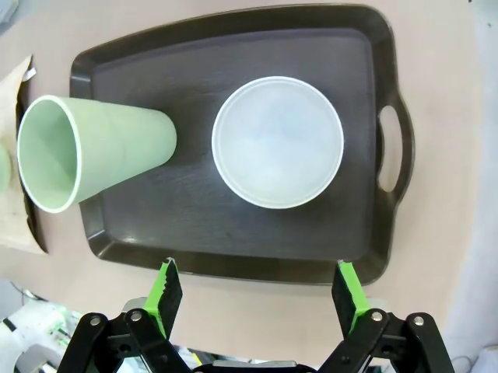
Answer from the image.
If this photo were printed and then turned round through a half circle, which side would the pale green cup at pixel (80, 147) be on, left or right?
Right
If the pale green cup must leave the photo by the nearest side, which way does it travel, right or left?
Left
